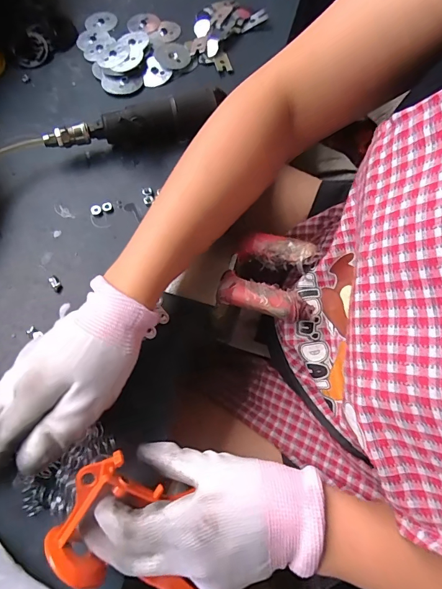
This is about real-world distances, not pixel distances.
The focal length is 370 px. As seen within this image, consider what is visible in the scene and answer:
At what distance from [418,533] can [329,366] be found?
4.66 inches

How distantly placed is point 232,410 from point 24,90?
1.531 feet

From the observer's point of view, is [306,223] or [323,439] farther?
[306,223]

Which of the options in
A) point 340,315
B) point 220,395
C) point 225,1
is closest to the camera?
point 340,315

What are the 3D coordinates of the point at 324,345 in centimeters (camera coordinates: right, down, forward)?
(8.5, 4.1, 33.0)

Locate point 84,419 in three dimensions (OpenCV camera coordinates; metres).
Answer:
(-0.088, 0.077, 0.231)

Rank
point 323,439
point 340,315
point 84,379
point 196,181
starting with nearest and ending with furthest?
point 84,379 → point 196,181 → point 340,315 → point 323,439

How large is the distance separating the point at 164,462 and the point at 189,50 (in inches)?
18.55

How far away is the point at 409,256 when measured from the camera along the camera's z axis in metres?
0.211

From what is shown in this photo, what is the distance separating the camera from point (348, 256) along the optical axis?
1.038 ft

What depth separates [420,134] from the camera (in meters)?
0.216

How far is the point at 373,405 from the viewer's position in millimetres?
225

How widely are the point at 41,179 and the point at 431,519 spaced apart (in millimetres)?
438

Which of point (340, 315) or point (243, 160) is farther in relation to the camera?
point (340, 315)

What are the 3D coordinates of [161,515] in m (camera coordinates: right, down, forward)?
(-0.037, 0.129, 0.226)

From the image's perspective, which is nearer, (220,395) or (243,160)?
(243,160)

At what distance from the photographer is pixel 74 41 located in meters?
0.465

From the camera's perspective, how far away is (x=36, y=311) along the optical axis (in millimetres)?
327

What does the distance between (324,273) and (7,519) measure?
0.308 metres

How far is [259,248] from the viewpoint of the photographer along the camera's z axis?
33.1cm

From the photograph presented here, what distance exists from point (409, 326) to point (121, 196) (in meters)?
0.290

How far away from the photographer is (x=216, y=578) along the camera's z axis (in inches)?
8.98

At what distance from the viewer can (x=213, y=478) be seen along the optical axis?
0.833 feet
